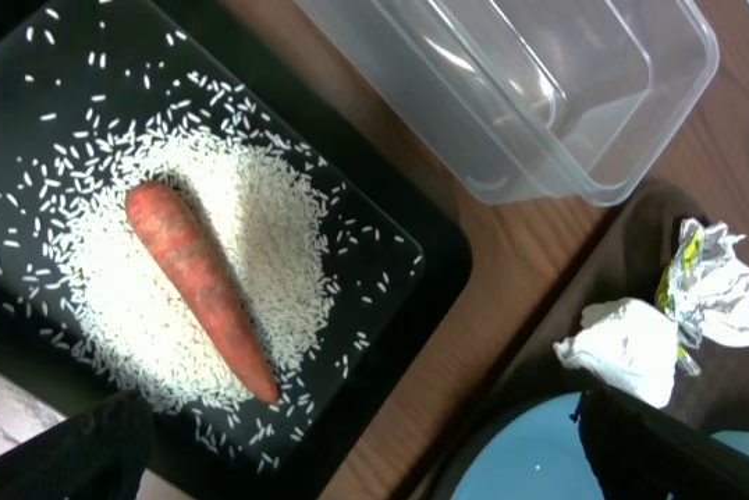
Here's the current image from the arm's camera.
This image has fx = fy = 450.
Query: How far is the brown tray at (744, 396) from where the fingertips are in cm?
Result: ~44.0cm
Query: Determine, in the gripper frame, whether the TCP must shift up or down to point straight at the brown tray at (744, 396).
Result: down
